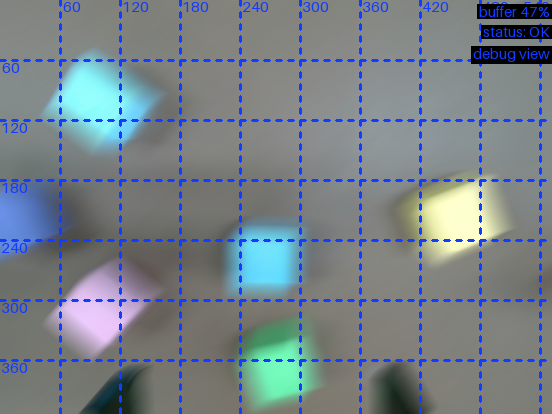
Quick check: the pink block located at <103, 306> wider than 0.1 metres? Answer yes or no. No
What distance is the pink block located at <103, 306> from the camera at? 0.413 metres
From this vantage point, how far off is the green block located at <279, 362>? 0.424 metres
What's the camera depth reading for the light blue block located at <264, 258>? 0.402 metres
